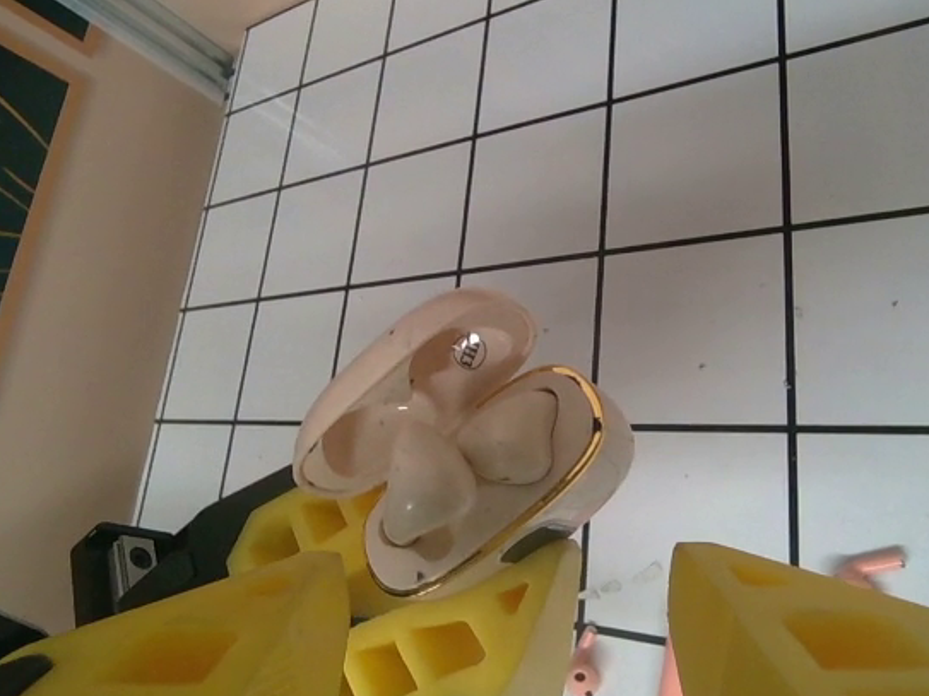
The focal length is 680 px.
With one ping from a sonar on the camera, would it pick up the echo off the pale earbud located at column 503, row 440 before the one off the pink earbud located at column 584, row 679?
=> yes
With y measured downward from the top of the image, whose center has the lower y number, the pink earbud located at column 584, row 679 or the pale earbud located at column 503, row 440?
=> the pale earbud
